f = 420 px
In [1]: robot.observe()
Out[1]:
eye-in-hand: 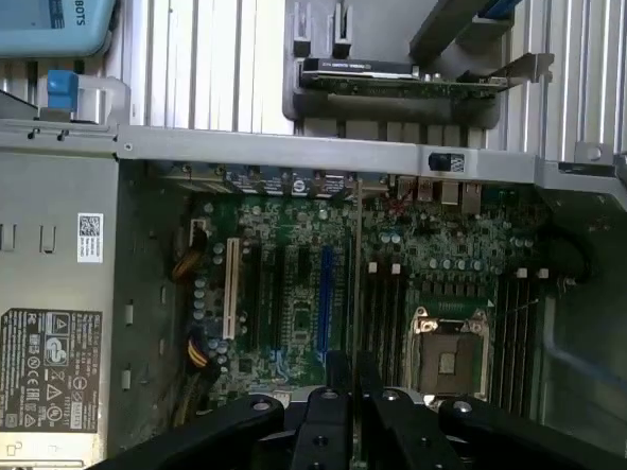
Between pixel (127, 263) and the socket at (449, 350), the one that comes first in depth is pixel (127, 263).
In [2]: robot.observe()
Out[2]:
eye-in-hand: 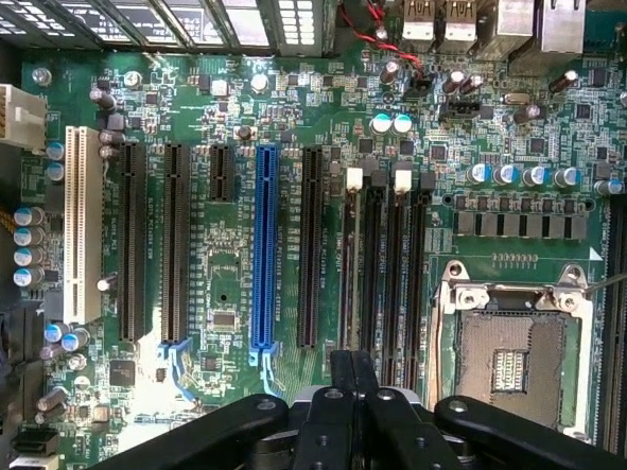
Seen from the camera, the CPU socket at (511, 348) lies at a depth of 19 cm.
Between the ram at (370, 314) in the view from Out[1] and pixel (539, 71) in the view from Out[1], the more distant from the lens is the ram at (370, 314) in the view from Out[1].
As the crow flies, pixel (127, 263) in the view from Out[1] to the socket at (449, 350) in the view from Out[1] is 29 cm.
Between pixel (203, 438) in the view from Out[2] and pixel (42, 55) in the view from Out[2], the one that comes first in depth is pixel (203, 438) in the view from Out[2].
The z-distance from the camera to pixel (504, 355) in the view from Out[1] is 38 cm.
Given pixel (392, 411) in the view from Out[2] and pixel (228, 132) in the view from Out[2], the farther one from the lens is pixel (228, 132) in the view from Out[2].
